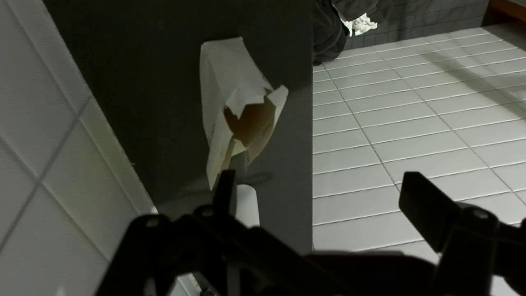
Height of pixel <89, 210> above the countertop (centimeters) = 8.8
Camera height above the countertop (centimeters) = 25.3
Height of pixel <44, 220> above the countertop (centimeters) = 12.3
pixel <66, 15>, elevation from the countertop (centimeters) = 0.0
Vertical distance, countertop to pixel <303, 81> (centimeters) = 0.0
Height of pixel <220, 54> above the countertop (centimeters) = 3.0
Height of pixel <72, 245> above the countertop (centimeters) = 12.0
